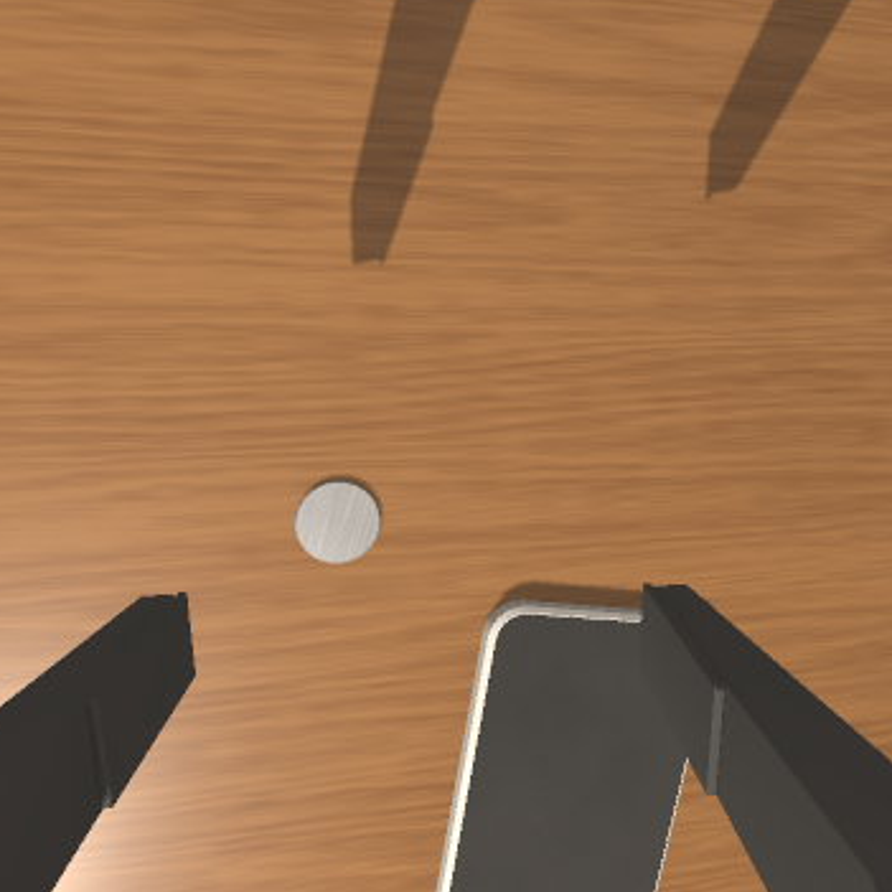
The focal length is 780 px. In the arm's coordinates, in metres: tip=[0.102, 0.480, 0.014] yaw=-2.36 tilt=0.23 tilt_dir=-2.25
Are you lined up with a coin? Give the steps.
Coin: pixel (336, 522)
Spot straight below the gripper: (352, 506)
Gap right in the picture ≈ -0.004 m
Gap up in the picture ≈ -0.004 m
Picture right, in the arm's axes = (cos(yaw), sin(yaw)) = (cos(-2.36), sin(-2.36)) = (-0.710, -0.704)
Picture up, in the arm's axes = (-sin(yaw), cos(yaw)) = (0.704, -0.710)
Move = gap right * picture right + gap up * picture up = -0.004 * (-0.710, -0.704) + (-0.004) * (0.704, -0.710) = (0.000, 0.006) m
Target = tip + move = (0.102, 0.480) + (0.000, 0.006) = (0.102, 0.486) m
Length of the move = sqrt(0.000^2 + 0.006^2) = 0.006 m
Lined up (within 0.02 m)? 0.006 < 0.02, so yes
